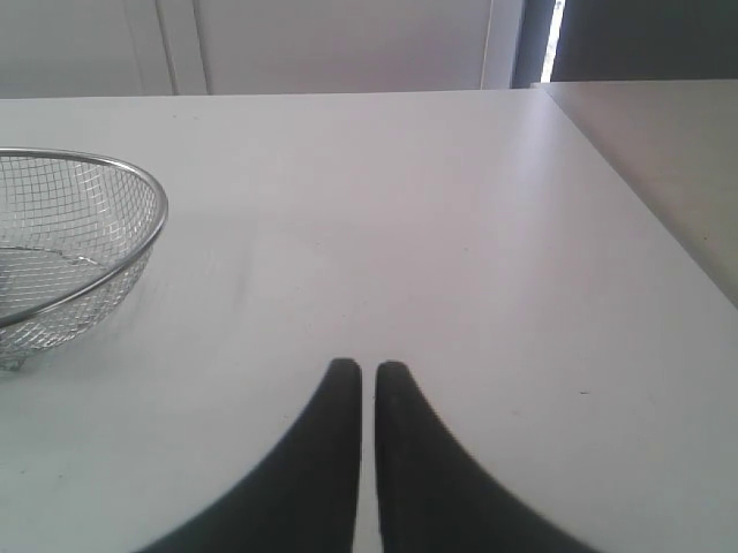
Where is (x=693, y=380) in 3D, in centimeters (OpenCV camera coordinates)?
(18.4, 7.2, 32.3)

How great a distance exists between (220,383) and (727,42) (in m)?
0.948

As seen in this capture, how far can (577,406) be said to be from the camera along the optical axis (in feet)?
1.017

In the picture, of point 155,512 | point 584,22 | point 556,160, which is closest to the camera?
point 155,512

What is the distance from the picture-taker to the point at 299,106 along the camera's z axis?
669mm

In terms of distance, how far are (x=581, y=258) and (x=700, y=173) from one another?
22.7 cm

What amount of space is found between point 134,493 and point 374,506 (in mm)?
114

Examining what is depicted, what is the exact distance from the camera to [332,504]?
0.069 metres

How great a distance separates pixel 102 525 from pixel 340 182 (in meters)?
0.333

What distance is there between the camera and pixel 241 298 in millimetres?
387

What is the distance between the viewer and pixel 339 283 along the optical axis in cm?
39.9

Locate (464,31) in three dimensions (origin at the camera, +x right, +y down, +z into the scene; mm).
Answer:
(171, -392, 1012)

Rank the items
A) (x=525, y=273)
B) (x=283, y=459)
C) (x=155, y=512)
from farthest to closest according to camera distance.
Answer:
(x=525, y=273) > (x=155, y=512) > (x=283, y=459)

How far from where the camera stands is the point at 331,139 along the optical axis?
593 millimetres

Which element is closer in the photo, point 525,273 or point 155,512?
point 155,512

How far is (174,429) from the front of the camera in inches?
11.84

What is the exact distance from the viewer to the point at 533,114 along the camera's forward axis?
25.26 inches

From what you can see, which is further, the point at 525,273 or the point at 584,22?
the point at 584,22

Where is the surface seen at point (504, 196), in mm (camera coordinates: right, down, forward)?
(119, -49, 494)

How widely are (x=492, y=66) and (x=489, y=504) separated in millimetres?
1072

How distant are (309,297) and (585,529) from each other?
211 mm

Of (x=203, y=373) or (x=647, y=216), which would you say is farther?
(x=647, y=216)

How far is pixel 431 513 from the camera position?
6.6 cm
